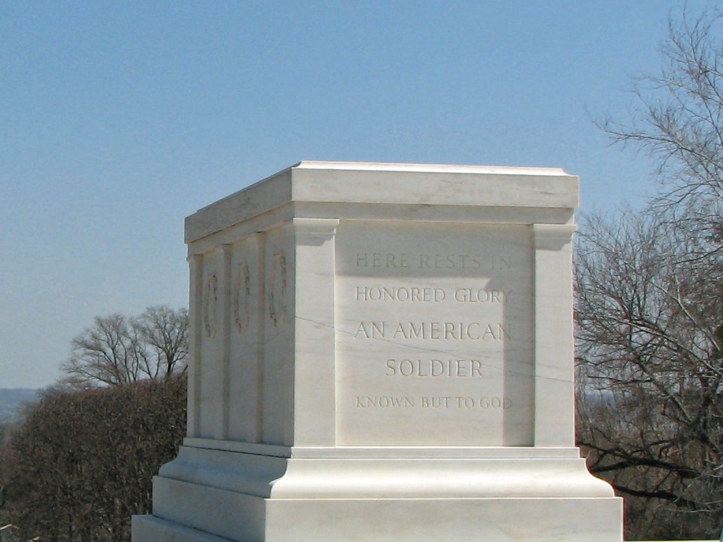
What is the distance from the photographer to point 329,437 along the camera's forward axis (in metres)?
11.2

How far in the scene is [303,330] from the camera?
36.8ft

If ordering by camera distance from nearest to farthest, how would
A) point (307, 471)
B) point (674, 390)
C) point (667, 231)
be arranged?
1. point (307, 471)
2. point (667, 231)
3. point (674, 390)

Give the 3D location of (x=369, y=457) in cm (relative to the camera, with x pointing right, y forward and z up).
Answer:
(6, 1113, -138)

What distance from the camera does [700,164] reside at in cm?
2012

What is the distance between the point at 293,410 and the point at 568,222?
2.57 m

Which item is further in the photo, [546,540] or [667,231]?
[667,231]

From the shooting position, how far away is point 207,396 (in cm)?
1357

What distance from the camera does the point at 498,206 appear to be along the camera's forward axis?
11.6 metres

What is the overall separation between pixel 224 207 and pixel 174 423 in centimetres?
3181

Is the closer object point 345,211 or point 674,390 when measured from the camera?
point 345,211

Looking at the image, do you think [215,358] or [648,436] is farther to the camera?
[648,436]

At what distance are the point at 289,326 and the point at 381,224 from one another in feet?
3.42

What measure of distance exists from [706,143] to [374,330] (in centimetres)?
989

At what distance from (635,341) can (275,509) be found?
55.0 feet

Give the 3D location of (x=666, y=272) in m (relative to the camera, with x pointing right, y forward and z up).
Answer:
(4.77, 24.02, -0.03)

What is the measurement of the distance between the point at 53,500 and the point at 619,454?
908 inches

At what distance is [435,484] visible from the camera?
11130 millimetres

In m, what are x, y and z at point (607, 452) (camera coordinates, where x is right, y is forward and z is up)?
(4.45, 27.76, -3.30)

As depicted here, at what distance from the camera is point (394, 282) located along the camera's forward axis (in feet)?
37.6

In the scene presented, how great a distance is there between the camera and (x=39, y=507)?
4686 centimetres

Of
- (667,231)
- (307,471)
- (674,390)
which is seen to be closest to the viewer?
(307,471)

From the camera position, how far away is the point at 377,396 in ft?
37.2
